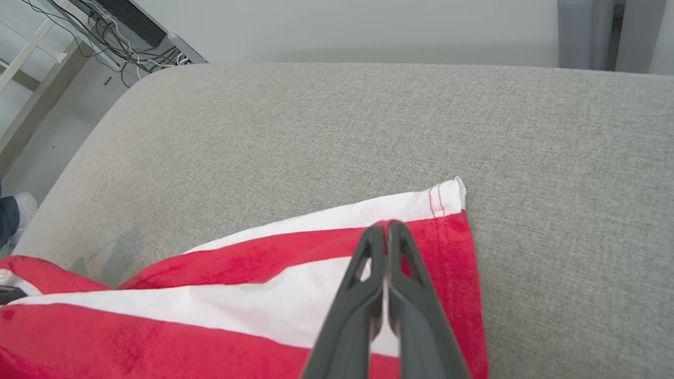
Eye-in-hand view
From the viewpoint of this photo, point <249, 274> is 197 mm away.
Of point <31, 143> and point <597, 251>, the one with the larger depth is point <31, 143>.
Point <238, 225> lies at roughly 265 mm from the camera.
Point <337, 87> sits 306 mm from the camera.
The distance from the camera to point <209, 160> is 339 mm.
